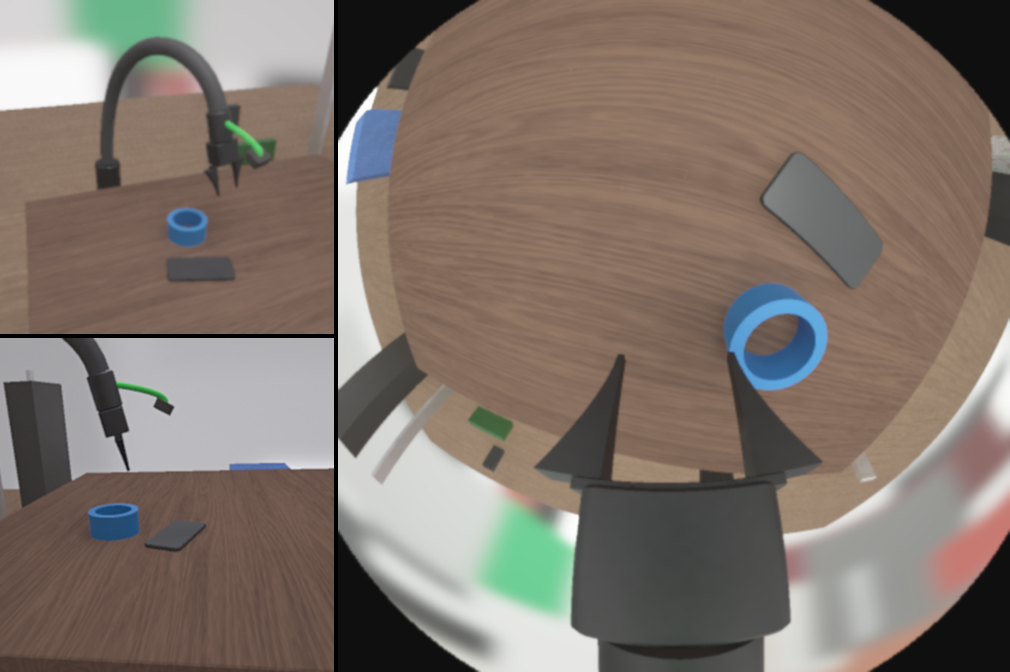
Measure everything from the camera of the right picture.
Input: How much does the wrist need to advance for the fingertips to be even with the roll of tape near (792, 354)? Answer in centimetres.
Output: It's 7.4 cm.
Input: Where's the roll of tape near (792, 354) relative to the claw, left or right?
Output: The roll of tape near (792, 354)? right.
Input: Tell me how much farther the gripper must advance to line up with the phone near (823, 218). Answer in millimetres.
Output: Around 117 mm to go.
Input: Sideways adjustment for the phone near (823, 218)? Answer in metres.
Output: That's 0.147 m right.
